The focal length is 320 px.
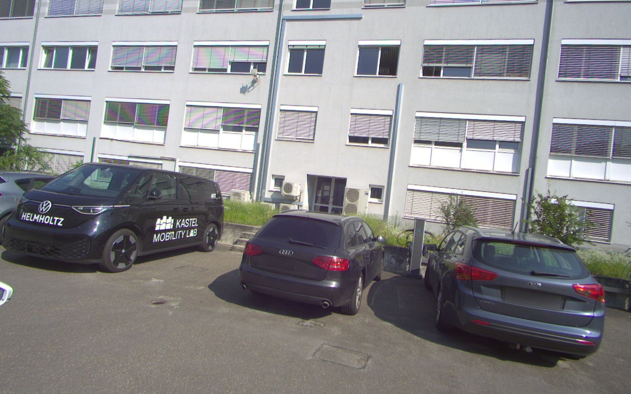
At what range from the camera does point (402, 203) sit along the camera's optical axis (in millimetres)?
14073

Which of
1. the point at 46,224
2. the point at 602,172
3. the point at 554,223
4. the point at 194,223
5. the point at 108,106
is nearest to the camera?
the point at 46,224

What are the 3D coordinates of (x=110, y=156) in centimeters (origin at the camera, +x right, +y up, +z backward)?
(-1140, 265, -1790)

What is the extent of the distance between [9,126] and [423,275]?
20.7 meters

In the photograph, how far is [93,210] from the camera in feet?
17.2

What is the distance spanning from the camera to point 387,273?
8.44 metres

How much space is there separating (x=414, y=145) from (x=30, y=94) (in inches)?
882

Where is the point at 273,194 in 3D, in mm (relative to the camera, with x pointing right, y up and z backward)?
(-2083, 534, -15512)

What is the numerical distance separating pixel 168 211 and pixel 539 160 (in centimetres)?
1355

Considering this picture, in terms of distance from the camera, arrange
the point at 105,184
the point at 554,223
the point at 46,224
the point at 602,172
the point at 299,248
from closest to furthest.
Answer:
the point at 299,248
the point at 46,224
the point at 105,184
the point at 554,223
the point at 602,172

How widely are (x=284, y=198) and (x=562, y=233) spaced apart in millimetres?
10790

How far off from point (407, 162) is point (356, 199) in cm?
272

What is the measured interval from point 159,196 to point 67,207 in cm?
148

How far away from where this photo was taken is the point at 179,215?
7.03m

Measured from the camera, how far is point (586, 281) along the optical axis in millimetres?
3584

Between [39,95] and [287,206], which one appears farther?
[39,95]

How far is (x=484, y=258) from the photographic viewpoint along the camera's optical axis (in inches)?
155

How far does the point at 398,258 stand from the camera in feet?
28.7

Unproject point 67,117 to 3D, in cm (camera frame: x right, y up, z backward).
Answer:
(-1448, 492, -1882)

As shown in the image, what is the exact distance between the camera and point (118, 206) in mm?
5488

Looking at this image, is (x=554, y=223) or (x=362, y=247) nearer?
(x=362, y=247)

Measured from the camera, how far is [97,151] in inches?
713

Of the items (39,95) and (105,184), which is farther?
(39,95)
